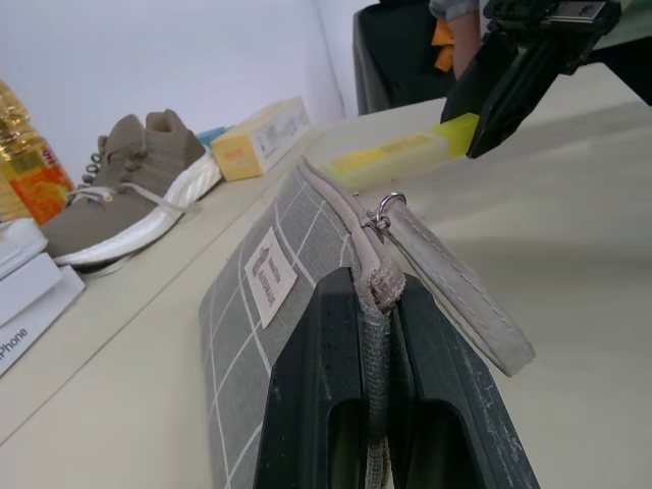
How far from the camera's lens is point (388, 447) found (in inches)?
2.78

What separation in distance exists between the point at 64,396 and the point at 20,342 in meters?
0.095

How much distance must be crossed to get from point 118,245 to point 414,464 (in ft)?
1.296

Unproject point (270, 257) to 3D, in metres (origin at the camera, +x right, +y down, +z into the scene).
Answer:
(-0.024, 0.005, 0.177)

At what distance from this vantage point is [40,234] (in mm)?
333

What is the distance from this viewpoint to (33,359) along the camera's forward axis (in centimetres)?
29.1

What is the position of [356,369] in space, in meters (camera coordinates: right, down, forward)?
(0.005, 0.019, 0.062)

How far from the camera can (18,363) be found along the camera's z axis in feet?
0.959

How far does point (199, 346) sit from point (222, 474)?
3.89 inches

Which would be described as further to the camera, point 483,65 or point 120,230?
point 120,230

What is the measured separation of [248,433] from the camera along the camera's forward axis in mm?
150

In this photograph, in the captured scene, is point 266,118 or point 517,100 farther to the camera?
point 266,118

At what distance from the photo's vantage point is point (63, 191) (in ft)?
1.704

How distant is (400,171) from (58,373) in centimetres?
25.6

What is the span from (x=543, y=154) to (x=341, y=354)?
33.6 cm

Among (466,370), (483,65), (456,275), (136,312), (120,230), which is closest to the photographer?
(466,370)

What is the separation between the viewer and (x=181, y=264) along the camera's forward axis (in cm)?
36.0

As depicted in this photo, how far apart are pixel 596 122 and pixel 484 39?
0.614 ft

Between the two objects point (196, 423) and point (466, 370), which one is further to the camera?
point (196, 423)

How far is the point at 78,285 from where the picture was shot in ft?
1.195

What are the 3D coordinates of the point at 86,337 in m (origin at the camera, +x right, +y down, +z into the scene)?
(-0.176, 0.067, 0.295)

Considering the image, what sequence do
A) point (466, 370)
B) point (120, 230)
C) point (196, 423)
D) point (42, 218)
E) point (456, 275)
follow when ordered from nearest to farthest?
point (466, 370) < point (456, 275) < point (196, 423) < point (120, 230) < point (42, 218)

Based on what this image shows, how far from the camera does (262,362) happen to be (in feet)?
0.504
